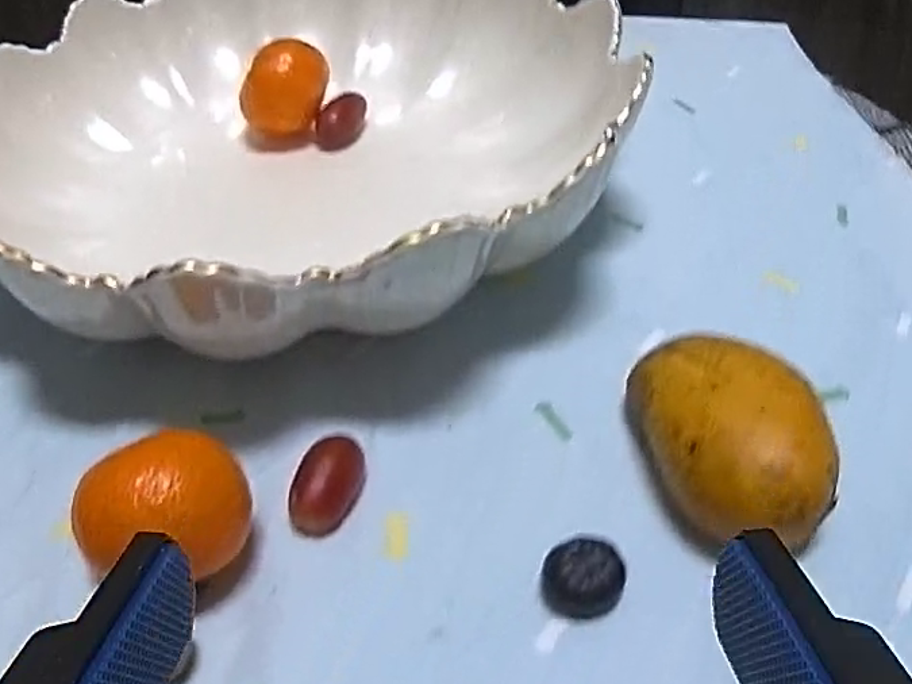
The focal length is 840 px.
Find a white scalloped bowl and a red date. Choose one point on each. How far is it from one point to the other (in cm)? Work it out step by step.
White scalloped bowl: pixel (106, 183), depth ≈ 34.5 cm
Red date: pixel (331, 475), depth ≈ 22.0 cm
Gap across the image ≈ 15.8 cm
Depth gap = 34.5 - 22.0 = 12.5 cm
Distance = sqrt(gap across the image^2 + depth gap^2) = sqrt(15.8^2 + 12.5^2) = 20.1 cm
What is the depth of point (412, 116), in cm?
38.8
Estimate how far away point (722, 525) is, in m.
0.196
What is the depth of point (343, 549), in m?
0.215
